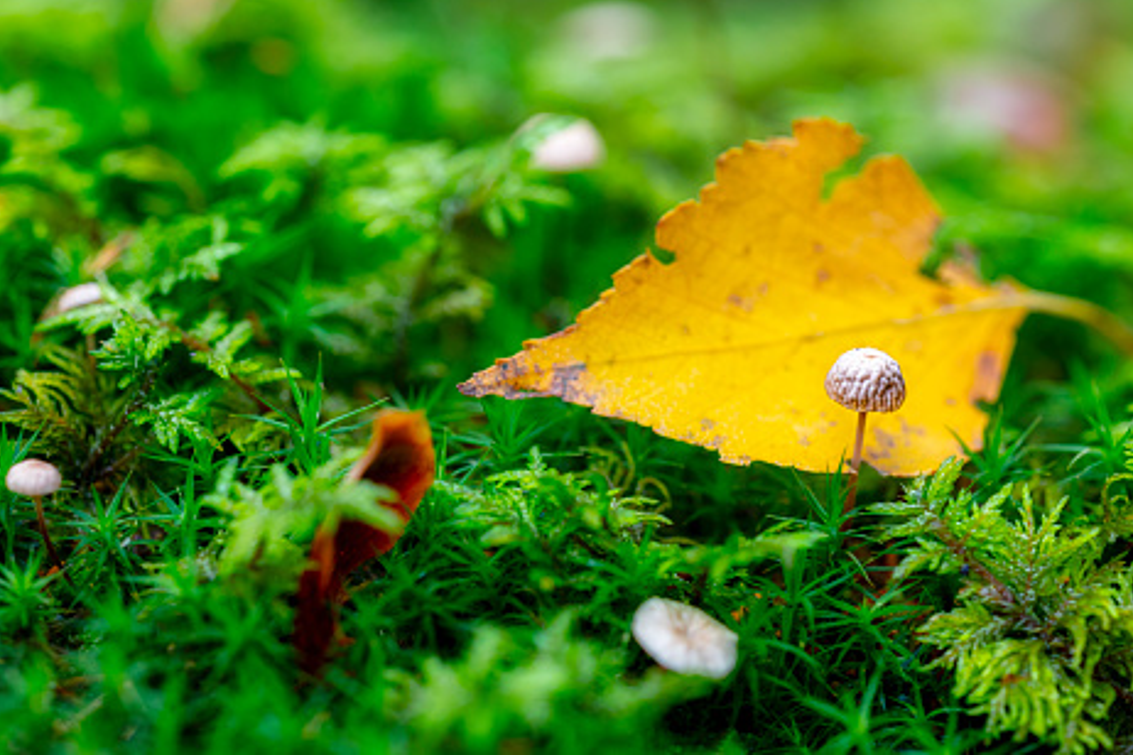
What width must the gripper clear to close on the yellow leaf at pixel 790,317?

Approx. 3.1 cm

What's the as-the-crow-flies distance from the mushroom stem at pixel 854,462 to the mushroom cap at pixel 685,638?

Approx. 2.4 cm

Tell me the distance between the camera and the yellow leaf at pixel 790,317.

Approx. 11.2 cm

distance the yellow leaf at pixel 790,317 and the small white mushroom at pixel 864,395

Approx. 1.4 cm

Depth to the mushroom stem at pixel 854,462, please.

Approx. 10.3 cm

